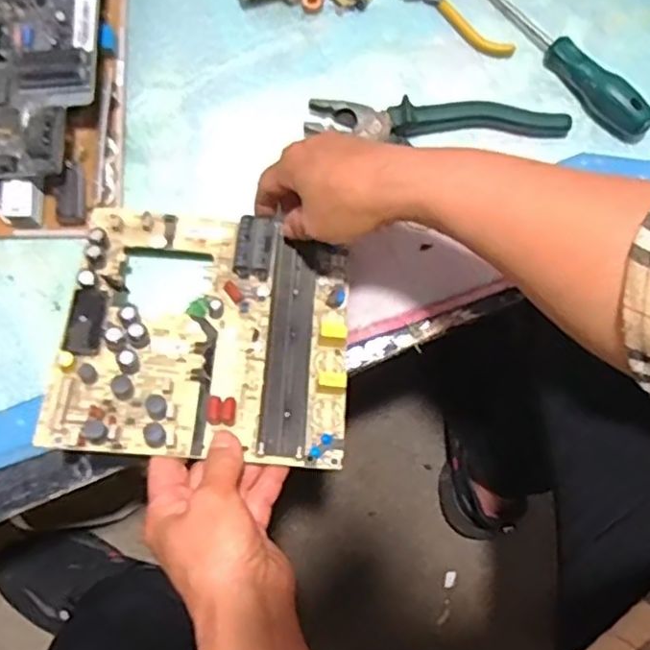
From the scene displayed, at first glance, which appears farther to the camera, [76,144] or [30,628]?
[30,628]

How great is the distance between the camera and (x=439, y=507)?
754 millimetres

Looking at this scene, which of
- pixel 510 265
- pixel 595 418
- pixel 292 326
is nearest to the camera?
pixel 510 265

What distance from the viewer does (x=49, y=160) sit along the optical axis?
46.3 cm

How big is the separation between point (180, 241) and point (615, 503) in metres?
0.335

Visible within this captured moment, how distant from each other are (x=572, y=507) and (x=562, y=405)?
2.47 inches

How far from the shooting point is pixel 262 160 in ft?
1.670

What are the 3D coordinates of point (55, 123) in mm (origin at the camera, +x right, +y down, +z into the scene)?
(-187, -140, 468)

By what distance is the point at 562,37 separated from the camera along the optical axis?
0.505m

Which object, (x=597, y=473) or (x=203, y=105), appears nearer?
(x=597, y=473)

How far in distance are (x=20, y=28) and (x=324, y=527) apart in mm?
551

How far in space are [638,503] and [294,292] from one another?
0.828ft

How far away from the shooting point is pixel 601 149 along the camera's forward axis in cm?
52.5

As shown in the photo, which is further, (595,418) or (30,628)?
(30,628)

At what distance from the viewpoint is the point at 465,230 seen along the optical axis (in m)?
0.346

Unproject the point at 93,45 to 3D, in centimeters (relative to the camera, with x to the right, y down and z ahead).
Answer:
(-16.5, -19.9, 48.2)

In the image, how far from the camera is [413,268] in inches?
19.81

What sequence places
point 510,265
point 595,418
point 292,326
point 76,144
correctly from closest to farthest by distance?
point 510,265, point 595,418, point 292,326, point 76,144

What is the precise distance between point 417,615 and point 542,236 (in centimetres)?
55.1

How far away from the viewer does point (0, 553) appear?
0.710 metres

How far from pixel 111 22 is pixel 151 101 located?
0.233ft

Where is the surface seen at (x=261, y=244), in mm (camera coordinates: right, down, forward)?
(-45, -57, 475)

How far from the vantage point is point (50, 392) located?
42.1cm
